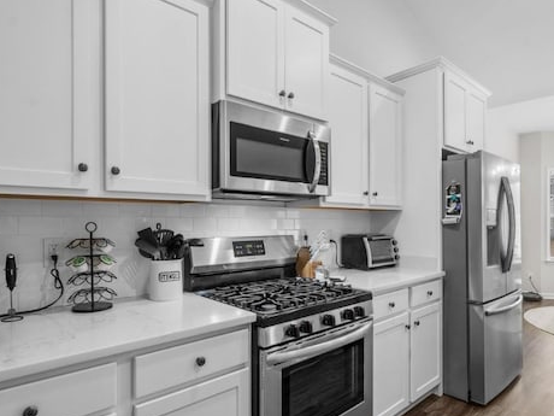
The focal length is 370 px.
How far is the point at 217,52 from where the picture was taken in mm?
1889

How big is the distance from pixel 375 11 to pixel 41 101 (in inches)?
122

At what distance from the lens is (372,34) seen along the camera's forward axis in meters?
3.49

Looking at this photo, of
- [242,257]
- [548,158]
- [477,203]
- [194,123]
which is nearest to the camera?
[194,123]

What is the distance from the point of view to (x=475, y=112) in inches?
137

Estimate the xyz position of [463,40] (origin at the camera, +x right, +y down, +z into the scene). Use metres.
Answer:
(1.92, -1.72, 3.98)

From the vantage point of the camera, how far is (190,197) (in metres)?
1.80

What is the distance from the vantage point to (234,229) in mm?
2335

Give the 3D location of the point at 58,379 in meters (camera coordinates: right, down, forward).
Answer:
(-0.64, 0.50, 1.05)

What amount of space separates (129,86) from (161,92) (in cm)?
15

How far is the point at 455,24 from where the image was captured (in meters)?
3.87

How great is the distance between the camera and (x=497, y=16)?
3.64 m

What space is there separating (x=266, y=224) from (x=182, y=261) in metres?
0.75

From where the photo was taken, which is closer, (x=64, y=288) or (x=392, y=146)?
(x=64, y=288)

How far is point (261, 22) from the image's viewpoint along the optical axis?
2.05 meters

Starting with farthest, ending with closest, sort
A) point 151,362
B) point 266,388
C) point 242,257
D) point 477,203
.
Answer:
point 477,203
point 242,257
point 266,388
point 151,362

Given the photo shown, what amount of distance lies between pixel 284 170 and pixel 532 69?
3.52m

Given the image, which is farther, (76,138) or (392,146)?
(392,146)

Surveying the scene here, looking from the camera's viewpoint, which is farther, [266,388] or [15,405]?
[266,388]

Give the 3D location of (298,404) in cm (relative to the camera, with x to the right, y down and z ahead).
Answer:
(10, 90, 167)

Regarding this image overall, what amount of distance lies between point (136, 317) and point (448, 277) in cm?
239

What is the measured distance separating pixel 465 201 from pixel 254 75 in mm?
1876

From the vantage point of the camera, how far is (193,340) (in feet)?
4.46
